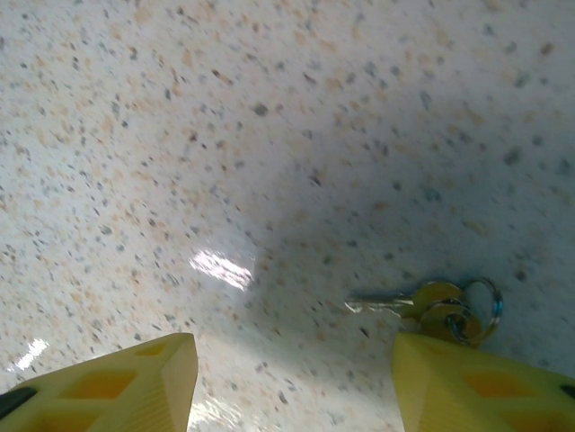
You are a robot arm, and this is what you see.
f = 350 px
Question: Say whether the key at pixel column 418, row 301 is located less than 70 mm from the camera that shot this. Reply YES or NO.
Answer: NO

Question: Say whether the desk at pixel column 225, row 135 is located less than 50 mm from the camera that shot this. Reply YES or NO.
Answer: NO

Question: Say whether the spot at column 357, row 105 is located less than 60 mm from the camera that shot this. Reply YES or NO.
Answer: NO

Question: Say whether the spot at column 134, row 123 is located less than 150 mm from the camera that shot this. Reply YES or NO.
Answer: YES

